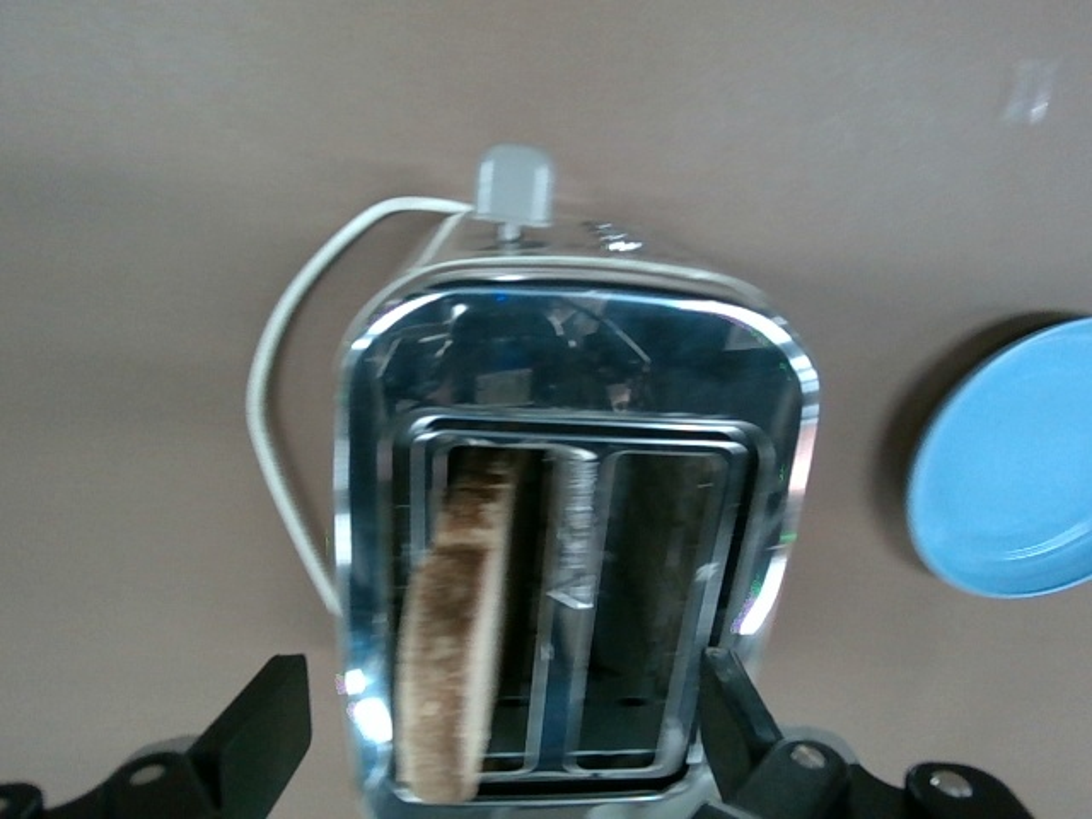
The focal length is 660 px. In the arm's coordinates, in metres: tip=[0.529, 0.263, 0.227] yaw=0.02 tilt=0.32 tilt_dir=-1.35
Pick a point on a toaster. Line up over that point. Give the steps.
Toaster: at (570, 348)
Where the gripper would land: (508, 555)
Gap right in the image ~ 0.020 m
Gap up in the image ~ 0.065 m
Image right, in the arm's axes = (cos(yaw), sin(yaw)) = (cos(0.02), sin(0.02)) = (1.000, 0.020)
Image up, in the arm's axes = (-sin(yaw), cos(yaw)) = (-0.020, 1.000)
Move = gap right * image right + gap up * image up = 0.020 * (1.000, 0.020) + 0.065 * (-0.020, 1.000) = (0.019, 0.065) m
Goal = tip + move = (0.529, 0.263) + (0.019, 0.065) = (0.548, 0.328) m
Distance to move = sqrt(0.019**2 + 0.065**2) = 0.068 m
Lined up before moving (within 0.02 m)? 0.068 >= 0.02, so no
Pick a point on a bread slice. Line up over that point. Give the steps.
Bread slice: at (453, 615)
Where the gripper would land: (508, 555)
Gap right in the image ~ -0.016 m
Gap up in the image ~ 0.000 m
Image right, in the arm's axes = (cos(yaw), sin(yaw)) = (cos(0.02), sin(0.02)) = (1.000, 0.020)
Image up, in the arm's axes = (-sin(yaw), cos(yaw)) = (-0.020, 1.000)
Move = gap right * image right + gap up * image up = -0.016 * (1.000, 0.020) + 0.000 * (-0.020, 1.000) = (-0.016, 0.000) m
Goal = tip + move = (0.529, 0.263) + (-0.016, 0.000) = (0.513, 0.263) m
Distance to move = sqrt((-0.016)**2 + 0.000**2) = 0.016 m
Lined up before moving (within 0.02 m)? 0.016 < 0.02, so yes
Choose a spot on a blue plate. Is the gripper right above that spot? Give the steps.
Blue plate: at (999, 493)
Where the gripper would land: (508, 555)
Gap right in the image ~ 0.325 m
Gap up in the image ~ -0.103 m (measured parallel to the ground, though from here the point appears above the landing spot)
Image right, in the arm's axes = (cos(yaw), sin(yaw)) = (cos(0.02), sin(0.02)) = (1.000, 0.020)
Image up, in the arm's axes = (-sin(yaw), cos(yaw)) = (-0.020, 1.000)
Move = gap right * image right + gap up * image up = 0.325 * (1.000, 0.020) + (-0.103) * (-0.020, 1.000) = (0.327, -0.096) m
Goal = tip + move = (0.529, 0.263) + (0.327, -0.096) = (0.856, 0.167) m
Distance to move = sqrt(0.327**2 + (-0.096)**2) = 0.341 m
Lined up (within 0.02 m)? 0.341 >= 0.02, so no
